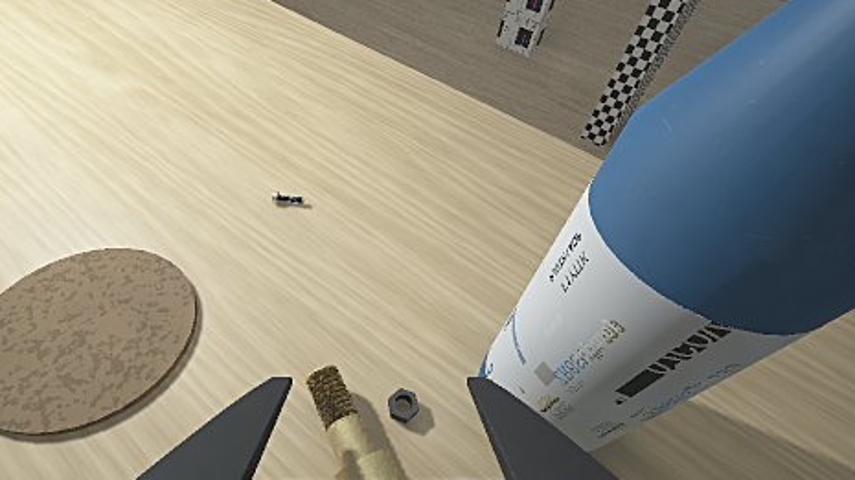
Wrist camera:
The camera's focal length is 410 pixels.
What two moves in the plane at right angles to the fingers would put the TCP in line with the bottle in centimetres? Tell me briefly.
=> Correction is 6.5 centimetres to the right and 6.5 centimetres up.
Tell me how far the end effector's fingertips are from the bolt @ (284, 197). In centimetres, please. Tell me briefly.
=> 15.6 centimetres, roughly.
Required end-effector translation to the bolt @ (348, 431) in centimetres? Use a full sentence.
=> 1.3 centimetres to the left, 2.5 centimetres down and 0.5 centimetres forward to get there.
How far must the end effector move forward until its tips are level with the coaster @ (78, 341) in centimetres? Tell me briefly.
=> Still 4.5 centimetres.
